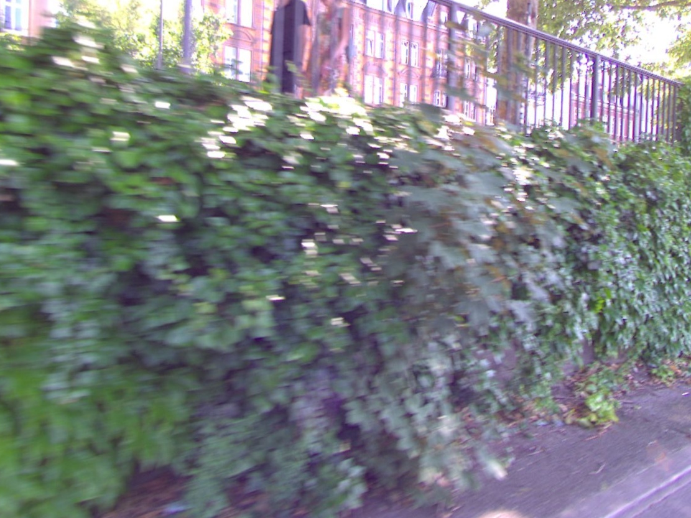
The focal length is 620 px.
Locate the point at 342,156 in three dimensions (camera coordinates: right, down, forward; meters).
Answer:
(-0.02, -0.46, 2.88)

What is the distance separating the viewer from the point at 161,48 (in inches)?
116

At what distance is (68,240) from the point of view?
2.42m

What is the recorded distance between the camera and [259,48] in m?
3.31

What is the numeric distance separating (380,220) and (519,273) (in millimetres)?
1420

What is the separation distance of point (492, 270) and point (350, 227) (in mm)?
912

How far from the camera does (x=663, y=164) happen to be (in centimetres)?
475

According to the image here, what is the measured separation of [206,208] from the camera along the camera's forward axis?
2614 millimetres

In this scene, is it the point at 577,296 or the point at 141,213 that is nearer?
the point at 141,213

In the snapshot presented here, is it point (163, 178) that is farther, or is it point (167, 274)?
point (167, 274)

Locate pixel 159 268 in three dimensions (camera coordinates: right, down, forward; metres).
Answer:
(-0.74, 0.03, 2.48)

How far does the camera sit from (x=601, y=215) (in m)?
4.09

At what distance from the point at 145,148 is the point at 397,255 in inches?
43.2

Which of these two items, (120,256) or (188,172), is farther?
(188,172)

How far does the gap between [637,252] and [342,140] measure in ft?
10.3

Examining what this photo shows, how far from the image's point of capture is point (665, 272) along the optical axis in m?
5.66

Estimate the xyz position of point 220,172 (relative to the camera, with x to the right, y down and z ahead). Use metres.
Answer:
(-0.53, -0.35, 2.60)

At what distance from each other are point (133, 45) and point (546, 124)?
128 inches

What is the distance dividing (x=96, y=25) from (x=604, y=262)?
152 inches

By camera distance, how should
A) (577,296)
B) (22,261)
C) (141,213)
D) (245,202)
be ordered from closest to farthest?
1. (22,261)
2. (141,213)
3. (245,202)
4. (577,296)

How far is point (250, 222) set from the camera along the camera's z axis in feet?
8.53

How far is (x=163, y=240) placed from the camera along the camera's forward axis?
2485mm

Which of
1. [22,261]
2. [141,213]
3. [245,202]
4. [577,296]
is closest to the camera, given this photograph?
[22,261]
